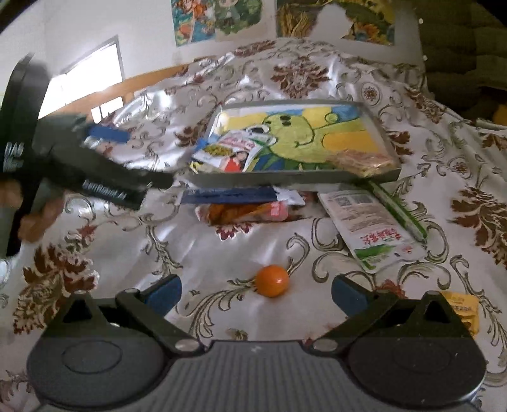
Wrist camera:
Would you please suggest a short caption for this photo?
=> Tray and packets on patterned cloth
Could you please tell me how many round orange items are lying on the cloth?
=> Just one
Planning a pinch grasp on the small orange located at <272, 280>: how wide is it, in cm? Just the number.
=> 3.7
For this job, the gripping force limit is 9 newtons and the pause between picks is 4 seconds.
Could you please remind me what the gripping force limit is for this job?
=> 9 newtons
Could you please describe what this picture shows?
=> A gripper faces a surface covered in patterned cloth, with a cartoon-printed tray, several packets and a small round orange item on it, while another gripper reaches in from the left.
